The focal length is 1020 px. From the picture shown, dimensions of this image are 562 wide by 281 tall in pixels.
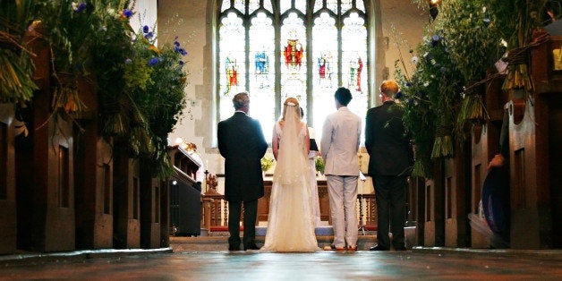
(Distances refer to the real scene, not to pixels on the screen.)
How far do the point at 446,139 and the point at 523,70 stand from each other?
2081mm

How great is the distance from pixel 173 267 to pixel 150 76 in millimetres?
3864

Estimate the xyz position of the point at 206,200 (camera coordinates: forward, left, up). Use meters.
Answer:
(15.07, 1.10, -0.88)

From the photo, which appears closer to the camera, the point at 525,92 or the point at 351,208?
the point at 525,92

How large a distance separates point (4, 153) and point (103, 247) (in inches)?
71.3

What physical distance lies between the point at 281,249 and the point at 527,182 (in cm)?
364

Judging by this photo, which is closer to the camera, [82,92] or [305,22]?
[82,92]

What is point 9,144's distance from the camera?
177 inches

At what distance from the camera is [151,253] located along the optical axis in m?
6.80

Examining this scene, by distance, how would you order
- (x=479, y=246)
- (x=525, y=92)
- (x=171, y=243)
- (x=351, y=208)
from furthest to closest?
(x=171, y=243) > (x=351, y=208) > (x=479, y=246) > (x=525, y=92)

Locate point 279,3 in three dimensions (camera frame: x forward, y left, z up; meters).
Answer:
(19.83, 0.03, 2.66)

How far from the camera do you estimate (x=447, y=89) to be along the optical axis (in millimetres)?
7199

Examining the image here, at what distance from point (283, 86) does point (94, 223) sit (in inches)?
545

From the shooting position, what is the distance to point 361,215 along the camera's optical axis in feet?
47.9

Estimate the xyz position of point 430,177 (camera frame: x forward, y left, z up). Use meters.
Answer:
(7.92, -1.16, -0.29)

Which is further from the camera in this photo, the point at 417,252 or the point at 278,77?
the point at 278,77

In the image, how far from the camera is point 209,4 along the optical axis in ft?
63.9

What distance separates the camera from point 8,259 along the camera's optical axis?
3949mm

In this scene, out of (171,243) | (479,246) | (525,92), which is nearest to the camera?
(525,92)

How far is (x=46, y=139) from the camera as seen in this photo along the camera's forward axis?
5070 mm

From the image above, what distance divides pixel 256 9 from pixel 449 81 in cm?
1278

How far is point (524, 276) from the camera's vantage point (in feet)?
8.98

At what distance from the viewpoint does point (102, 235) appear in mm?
6164
